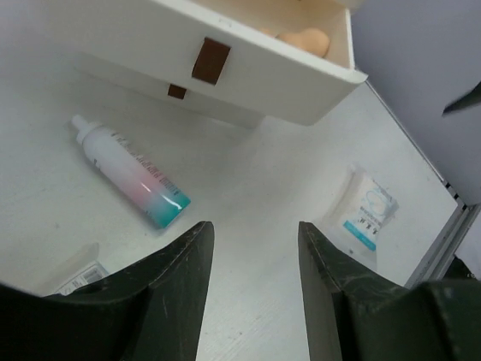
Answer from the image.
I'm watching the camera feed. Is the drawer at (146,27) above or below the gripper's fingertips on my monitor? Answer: Above
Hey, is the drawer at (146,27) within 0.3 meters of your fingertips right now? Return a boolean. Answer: True
